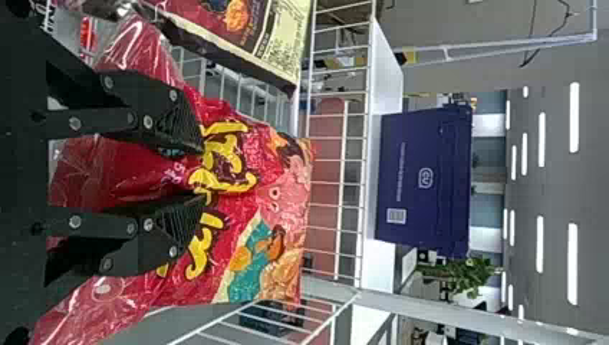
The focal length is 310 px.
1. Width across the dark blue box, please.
31.5 centimetres
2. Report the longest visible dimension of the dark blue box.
49.6 centimetres
